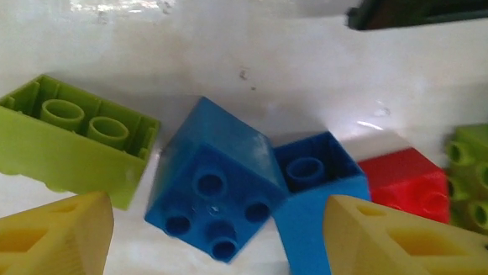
Moving forward 0.5 inches along where it's aimed, does the hand stay short of the red brick at [406, 179]? (Y/N) Y
The distance from the gripper fingertips to the lime green brick at [65, 138] is what? (in inches) Around 1.9 inches to the lime green brick at [65, 138].
Side offset from my fingertips to the red brick at [406, 179]? (in inches) Best guess: 2.7 inches to the right.
Shift needed to aim at the blue square brick at [217, 188], excluding any forward motion? (in inches) Move 0.0 inches to the left and 0.3 inches up.
